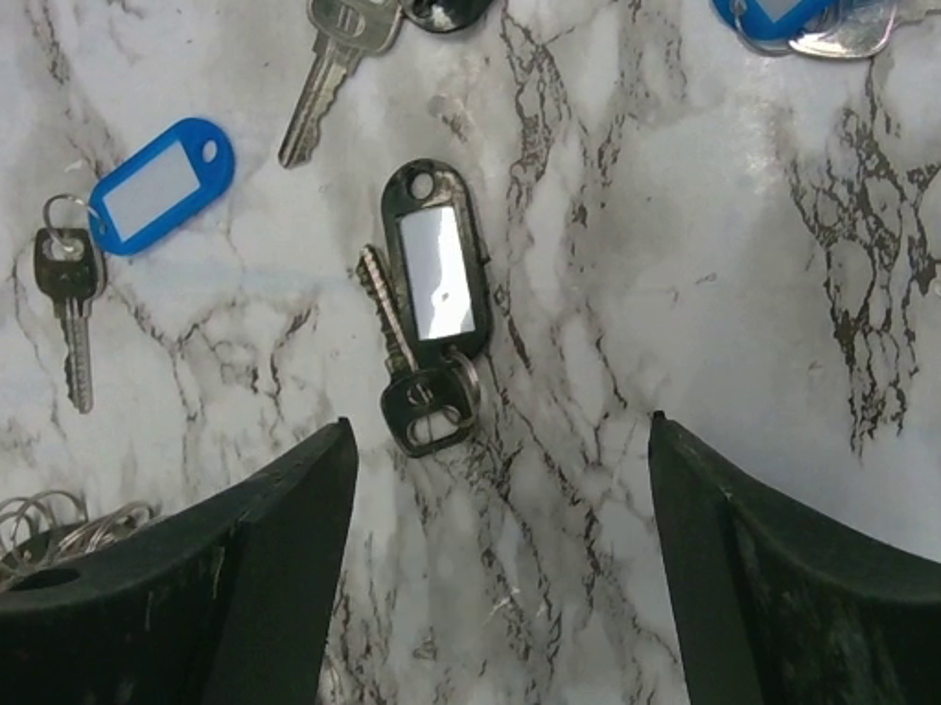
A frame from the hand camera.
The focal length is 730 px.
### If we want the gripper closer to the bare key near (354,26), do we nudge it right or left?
Left

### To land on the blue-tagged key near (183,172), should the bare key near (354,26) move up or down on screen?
Down

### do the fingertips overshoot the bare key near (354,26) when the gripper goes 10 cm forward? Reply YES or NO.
YES

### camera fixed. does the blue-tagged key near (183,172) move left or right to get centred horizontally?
Right

